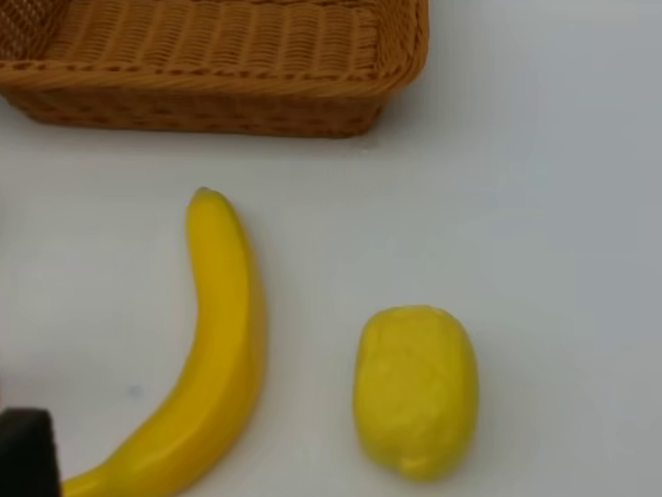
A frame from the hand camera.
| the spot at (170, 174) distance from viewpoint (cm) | 54 |
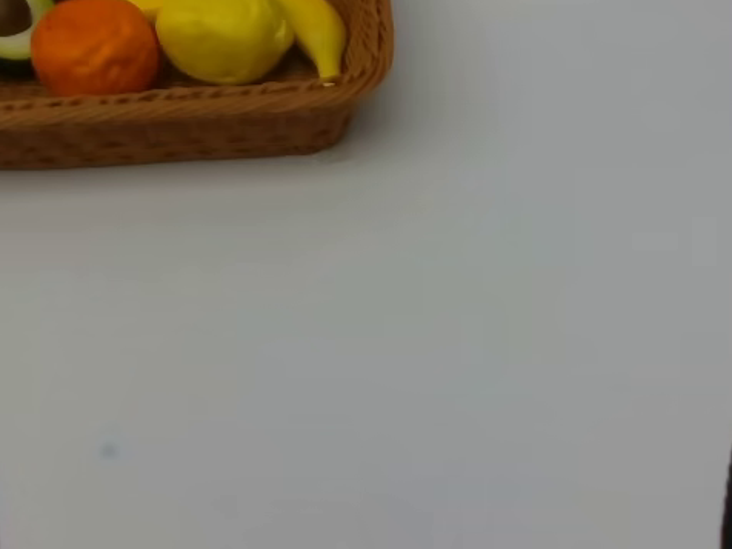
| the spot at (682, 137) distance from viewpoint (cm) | 54 |
